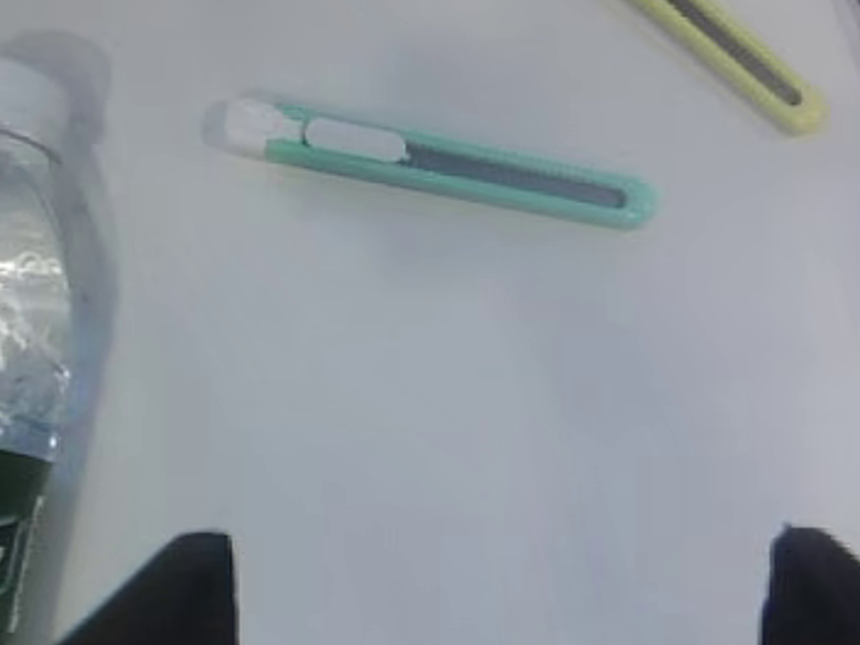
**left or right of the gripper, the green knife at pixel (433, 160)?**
Left.

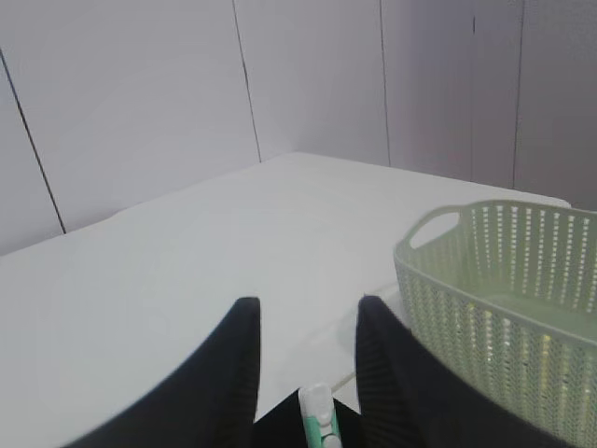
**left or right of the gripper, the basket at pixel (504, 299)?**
Right.

